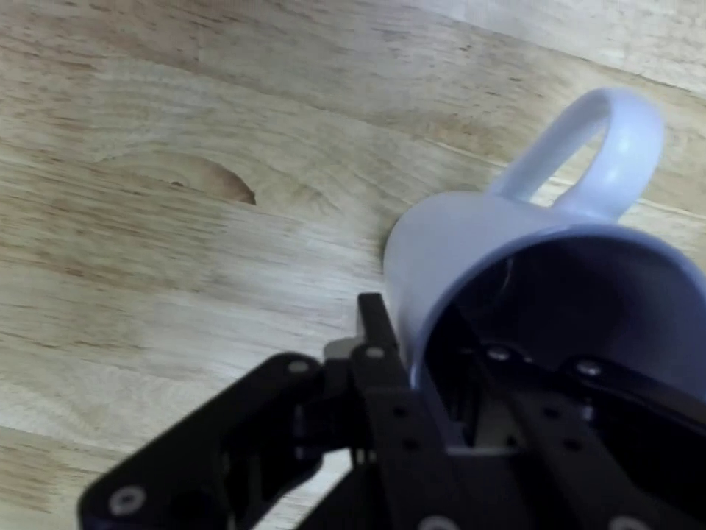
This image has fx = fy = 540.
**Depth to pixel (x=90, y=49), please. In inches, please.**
9.1

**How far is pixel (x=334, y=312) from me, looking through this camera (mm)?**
278

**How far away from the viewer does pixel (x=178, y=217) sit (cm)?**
25.6

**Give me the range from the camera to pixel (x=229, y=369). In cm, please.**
28.2

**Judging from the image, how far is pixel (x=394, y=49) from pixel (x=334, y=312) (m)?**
0.128

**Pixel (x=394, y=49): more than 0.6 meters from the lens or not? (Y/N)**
N

